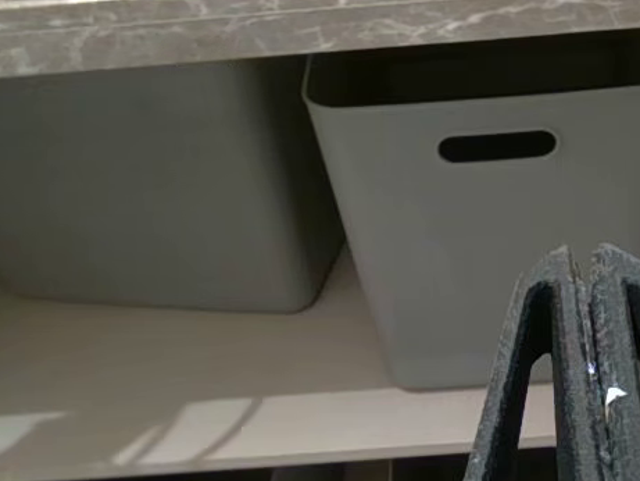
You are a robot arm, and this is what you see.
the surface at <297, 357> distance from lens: 84.3 centimetres
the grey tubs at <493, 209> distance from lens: 63.2 centimetres
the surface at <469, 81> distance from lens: 66.0 centimetres
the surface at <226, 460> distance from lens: 77.6 centimetres
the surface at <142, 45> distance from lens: 48.4 centimetres
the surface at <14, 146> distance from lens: 82.2 centimetres
